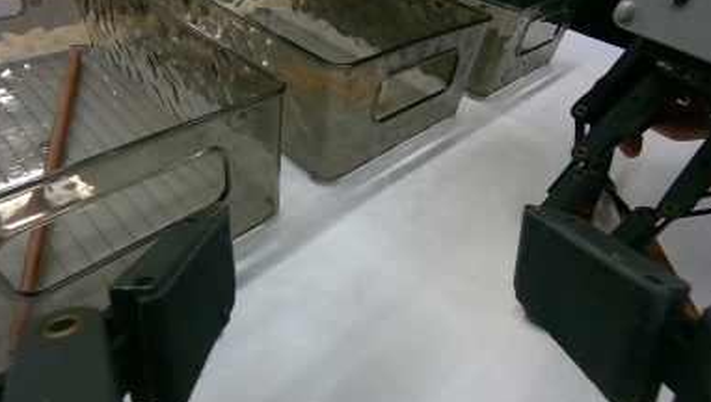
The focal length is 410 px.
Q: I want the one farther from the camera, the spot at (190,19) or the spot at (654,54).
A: The spot at (190,19).
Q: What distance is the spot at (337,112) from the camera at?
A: 0.211 meters.
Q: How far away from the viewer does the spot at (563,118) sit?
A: 0.348 meters.
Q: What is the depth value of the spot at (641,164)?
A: 0.311 meters.
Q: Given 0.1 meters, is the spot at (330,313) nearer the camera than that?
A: Nope.
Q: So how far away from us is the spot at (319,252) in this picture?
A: 0.207 meters.
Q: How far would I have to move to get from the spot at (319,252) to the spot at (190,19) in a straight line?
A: 0.180 meters.
